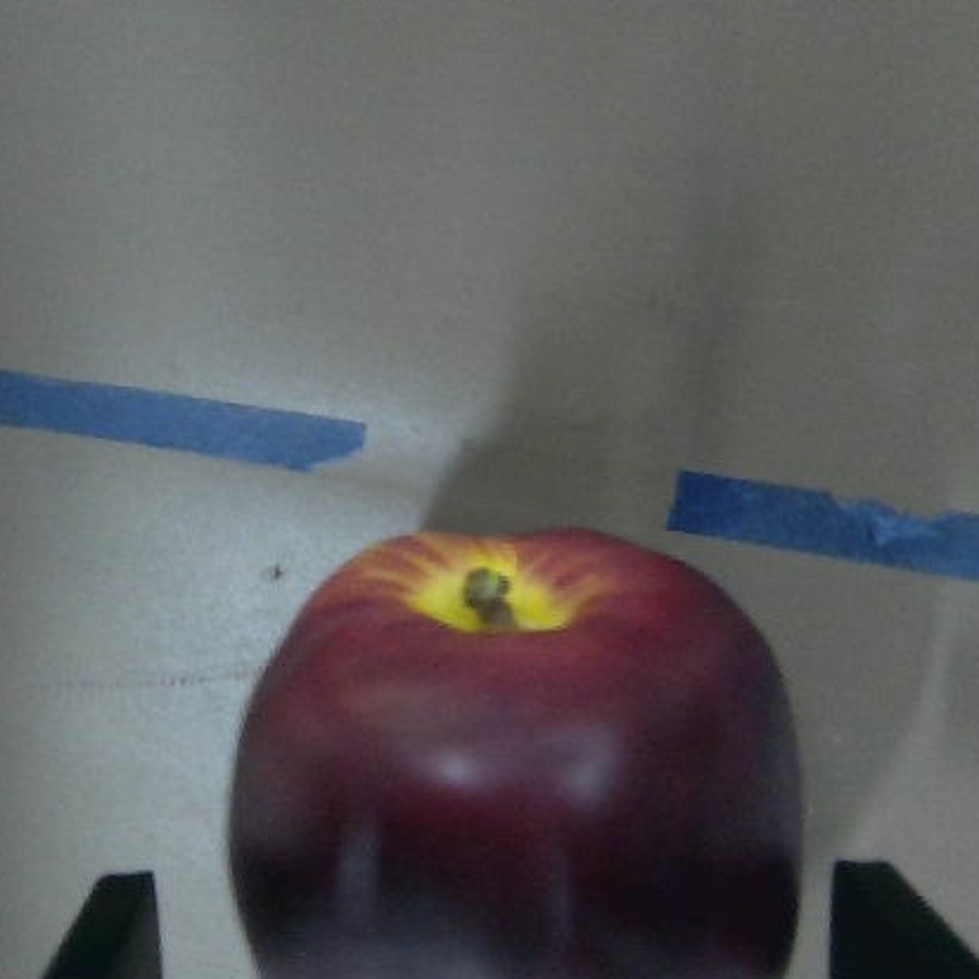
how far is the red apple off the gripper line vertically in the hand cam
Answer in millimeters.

28 up

